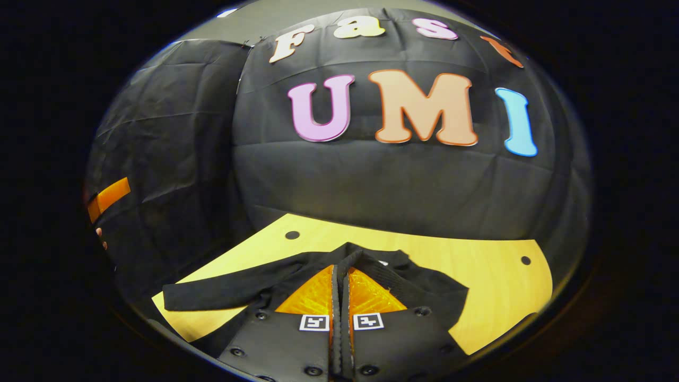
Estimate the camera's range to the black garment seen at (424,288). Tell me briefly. 12.4 inches from the camera.
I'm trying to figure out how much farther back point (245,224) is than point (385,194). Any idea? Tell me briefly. 17.2 inches.
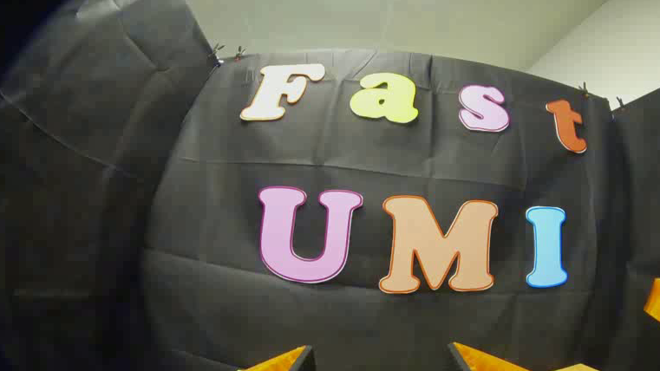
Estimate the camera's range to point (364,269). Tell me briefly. 26.5 inches from the camera.
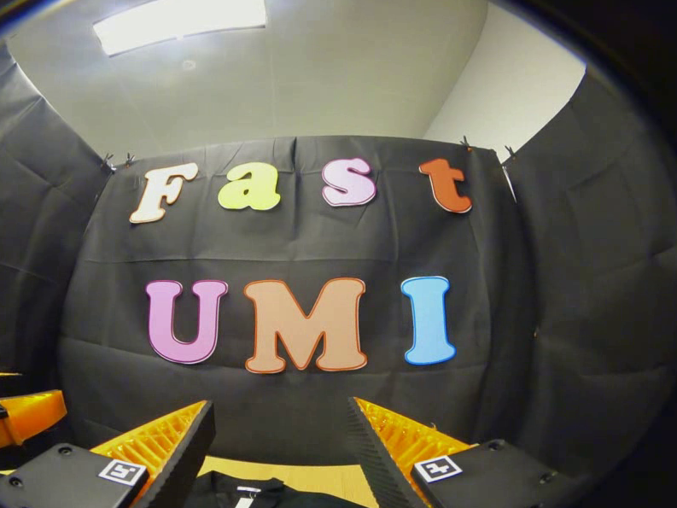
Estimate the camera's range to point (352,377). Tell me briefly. 28.9 inches from the camera.
